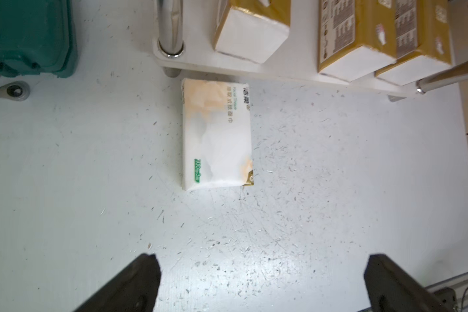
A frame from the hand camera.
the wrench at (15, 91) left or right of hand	left
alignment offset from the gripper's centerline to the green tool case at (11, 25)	24.6 cm left, 8.5 cm up
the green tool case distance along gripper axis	17.7 cm
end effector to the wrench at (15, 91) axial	18.9 cm
